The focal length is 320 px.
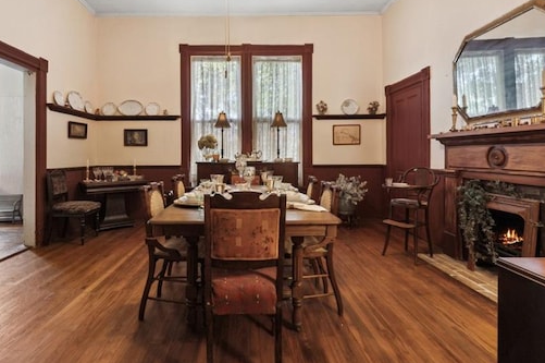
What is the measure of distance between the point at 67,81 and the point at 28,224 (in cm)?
224

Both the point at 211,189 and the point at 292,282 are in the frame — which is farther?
the point at 211,189

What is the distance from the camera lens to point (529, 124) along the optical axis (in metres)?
2.77

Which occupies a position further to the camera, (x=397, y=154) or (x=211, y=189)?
(x=397, y=154)

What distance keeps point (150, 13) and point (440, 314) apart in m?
6.16

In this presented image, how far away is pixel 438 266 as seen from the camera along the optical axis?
3.66 meters

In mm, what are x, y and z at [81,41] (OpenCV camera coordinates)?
(-3255, -2362, 4970)

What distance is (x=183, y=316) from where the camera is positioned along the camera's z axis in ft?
7.98

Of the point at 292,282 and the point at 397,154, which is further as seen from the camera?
the point at 397,154

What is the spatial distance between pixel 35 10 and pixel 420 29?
17.7 feet

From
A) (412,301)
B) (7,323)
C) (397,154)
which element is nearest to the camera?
(7,323)

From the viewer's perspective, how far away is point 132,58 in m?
5.60

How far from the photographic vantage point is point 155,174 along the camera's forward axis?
578 centimetres

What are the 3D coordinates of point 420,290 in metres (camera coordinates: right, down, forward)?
(1.31, 0.97, 3.05)

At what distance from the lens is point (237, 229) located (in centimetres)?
163

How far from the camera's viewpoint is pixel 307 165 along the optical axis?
236 inches

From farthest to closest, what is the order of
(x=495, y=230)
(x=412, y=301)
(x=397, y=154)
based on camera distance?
(x=397, y=154)
(x=495, y=230)
(x=412, y=301)

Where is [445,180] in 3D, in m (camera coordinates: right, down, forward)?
(2.08, -0.02, 4.06)

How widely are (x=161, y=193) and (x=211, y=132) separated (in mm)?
2995

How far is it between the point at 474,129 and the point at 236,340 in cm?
307

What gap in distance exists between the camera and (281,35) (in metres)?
5.82

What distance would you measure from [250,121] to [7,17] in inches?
148

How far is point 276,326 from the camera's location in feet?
5.57
